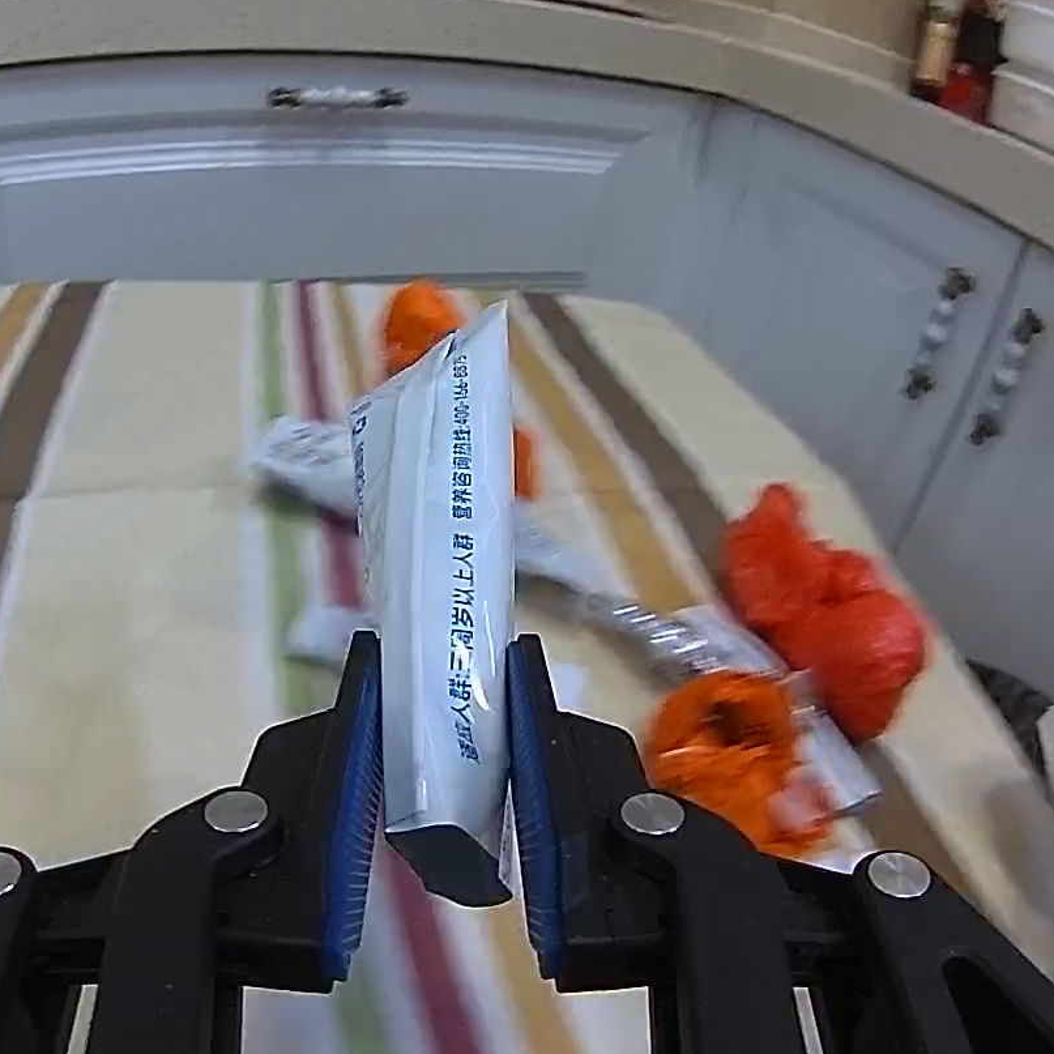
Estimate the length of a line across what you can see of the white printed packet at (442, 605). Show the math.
True span ~ 2.2 cm
Edge pixels: (368, 609), (510, 603)
Span in pixels = sqrt((510 - 368)**2 + (609 - 603)**2) = 142 px
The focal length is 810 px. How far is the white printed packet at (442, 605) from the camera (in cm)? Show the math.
Distance from the camera = focal length * true span / span in pixels = 810 * 2.2 / 142 = 12.5 cm
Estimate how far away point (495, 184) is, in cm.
75.3
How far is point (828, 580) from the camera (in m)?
0.247
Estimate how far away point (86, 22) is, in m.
0.519
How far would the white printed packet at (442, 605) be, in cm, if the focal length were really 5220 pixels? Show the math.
Distance from the camera = focal length * true span / span in pixels = 5220 * 2.2 / 142 = 80.9 cm
